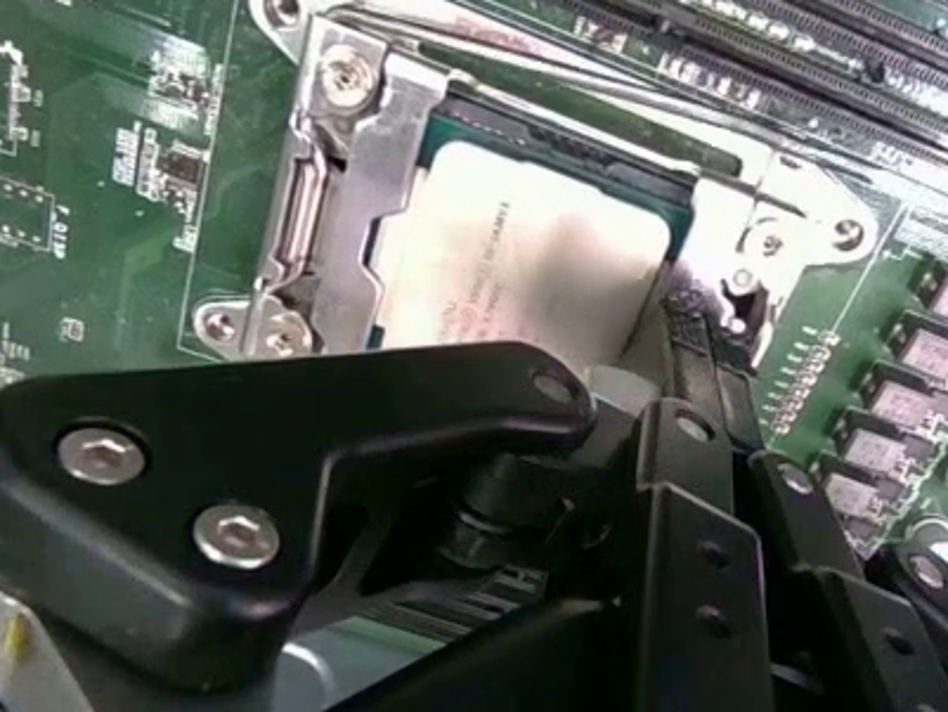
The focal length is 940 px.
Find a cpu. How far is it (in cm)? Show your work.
Position in the image: (511, 261)
Edge pixels: (380, 230), (640, 313)
Size in the image = sqrt((640 - 380)^2 + (313 - 230)^2) = 273 px
True size: about 4.3 cm
Distance from the camera = focal length * true size / size in the image = 940 * 4.3 / 273 = 14.8 cm
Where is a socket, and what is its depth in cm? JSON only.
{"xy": [327, 183], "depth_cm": 14.6}
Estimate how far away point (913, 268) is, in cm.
15.7
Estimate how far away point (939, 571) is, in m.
0.12
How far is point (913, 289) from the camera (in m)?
0.16
